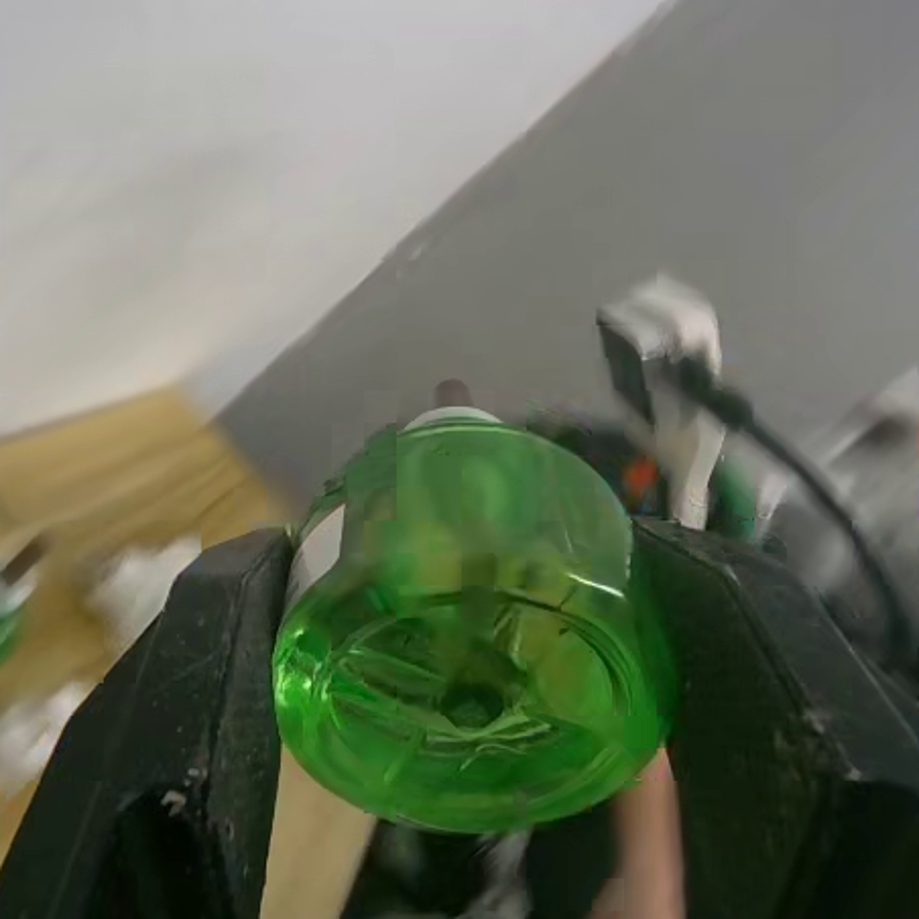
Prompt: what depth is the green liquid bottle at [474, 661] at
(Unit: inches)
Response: roughly 3.3 in

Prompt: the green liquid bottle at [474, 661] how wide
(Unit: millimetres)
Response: roughly 41 mm

